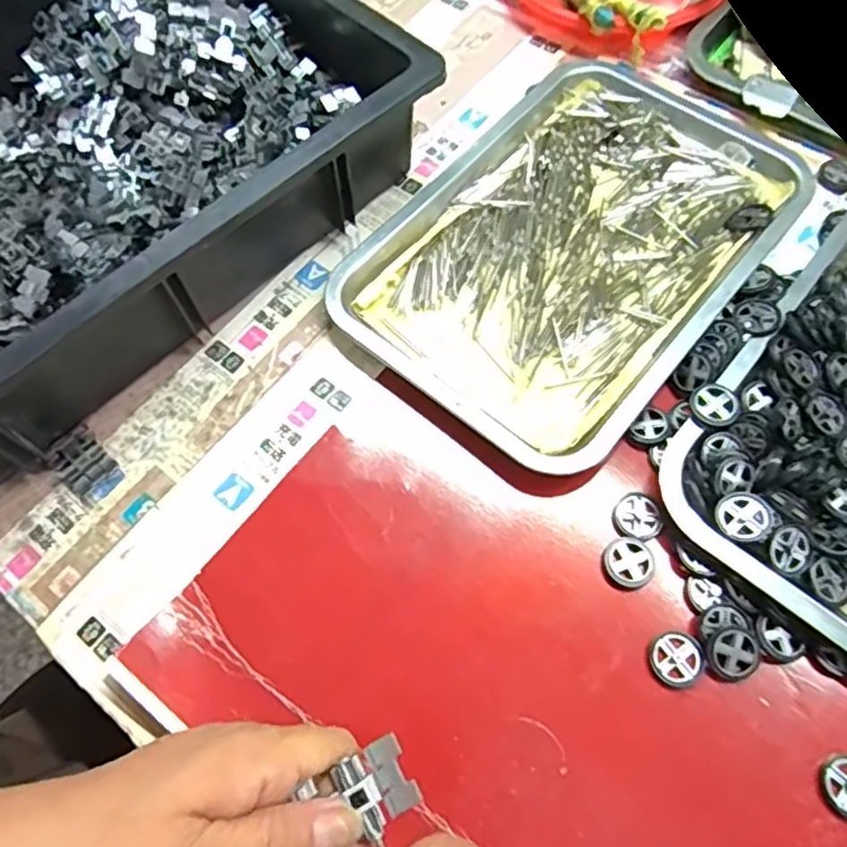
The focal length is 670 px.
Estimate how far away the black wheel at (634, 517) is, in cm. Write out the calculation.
Edges: (611, 518), (662, 518)
True size ≈ 2.9 cm
Size in pixels = 662 - 611 = 51 px
Depth = focal length * true size / size in pixels = 670 * 2.9 / 51 = 38.1 cm
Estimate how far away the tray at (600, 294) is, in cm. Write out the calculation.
Edges: (691, 99), (443, 409)
True size ≈ 27.2 cm
Size in pixels = sqrt((691 - 443)^2 + (409 - 99)^2) = 397 px
Depth = focal length * true size / size in pixels = 670 * 27.2 / 397 = 45.9 cm
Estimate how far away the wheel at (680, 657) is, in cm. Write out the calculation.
Edges: (647, 660), (705, 660)
True size ≈ 3.0 cm
Size in pixels = 705 - 647 = 58 px
Depth = focal length * true size / size in pixels = 670 * 3.0 / 58 = 34.7 cm
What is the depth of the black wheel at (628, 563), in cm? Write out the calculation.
Edges: (601, 563), (655, 563)
True size ≈ 3.0 cm
Size in pixels = 655 - 601 = 54 px
Depth = focal length * true size / size in pixels = 670 * 3.0 / 54 = 37.2 cm
